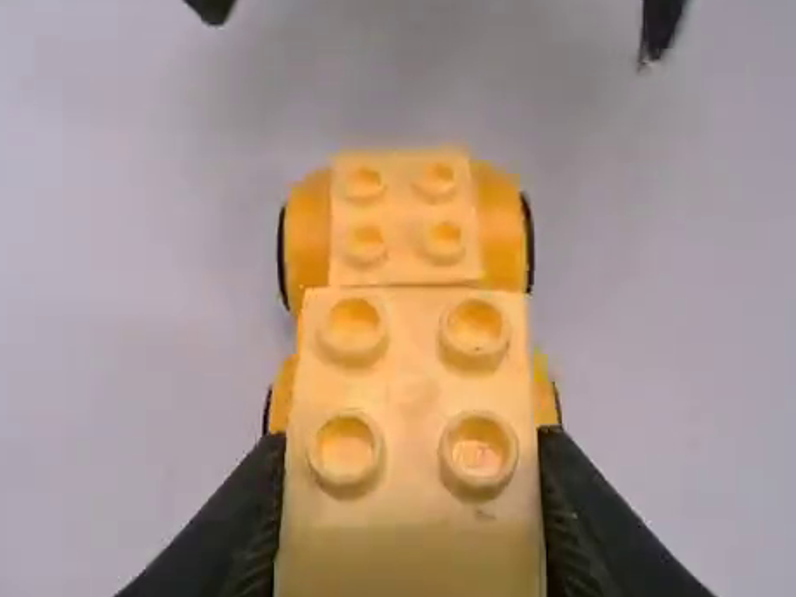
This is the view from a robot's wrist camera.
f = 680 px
In a depth map where nearer surfaces are rendered brighter, which of the wheeled yellow car seen at (x=502, y=224) or the yellow block seen at (x=408, y=537) would appear brighter? The yellow block.
Compared with the yellow block seen at (x=408, y=537), does the wheeled yellow car seen at (x=502, y=224) need the focus ring turned more toward minimum focus? No.
